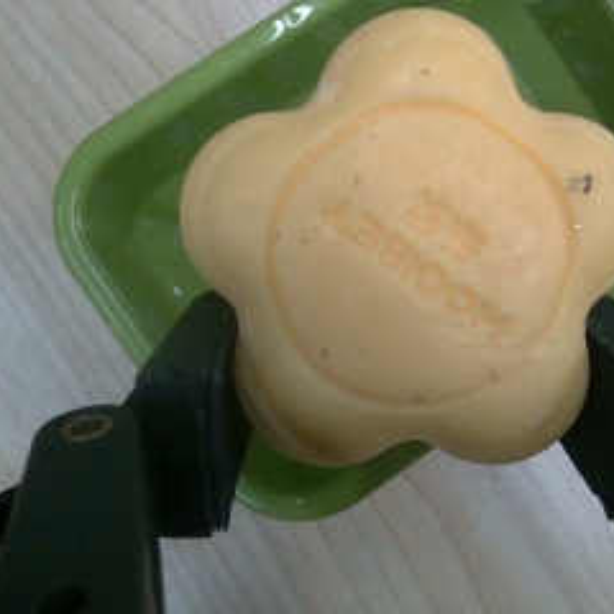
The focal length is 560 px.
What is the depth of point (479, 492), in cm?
14.9
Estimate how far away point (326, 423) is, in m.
0.07
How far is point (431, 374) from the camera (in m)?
0.07
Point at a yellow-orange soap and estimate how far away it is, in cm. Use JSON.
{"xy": [415, 213], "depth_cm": 6.7}
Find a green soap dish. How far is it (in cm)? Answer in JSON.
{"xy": [597, 70], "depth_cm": 11.9}
